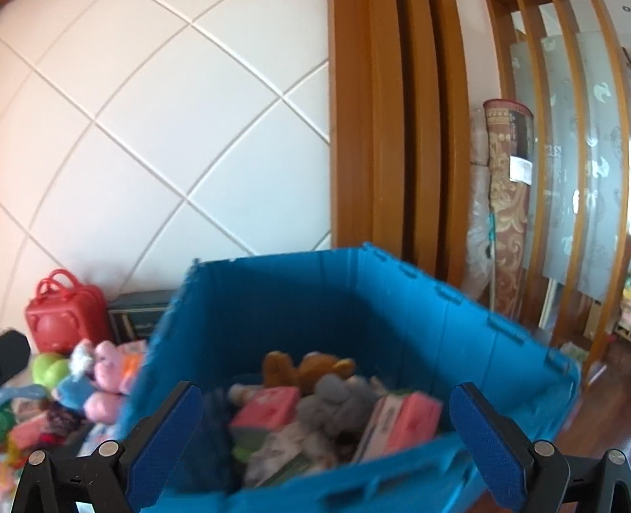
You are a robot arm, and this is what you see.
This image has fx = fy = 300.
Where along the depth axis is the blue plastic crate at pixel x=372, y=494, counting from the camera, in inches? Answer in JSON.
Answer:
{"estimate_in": 5.8}
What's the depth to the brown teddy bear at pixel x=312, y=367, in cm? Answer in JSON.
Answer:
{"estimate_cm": 54.5}
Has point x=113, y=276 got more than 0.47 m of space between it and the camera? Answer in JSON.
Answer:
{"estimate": true}
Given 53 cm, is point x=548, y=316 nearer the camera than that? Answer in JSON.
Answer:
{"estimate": false}
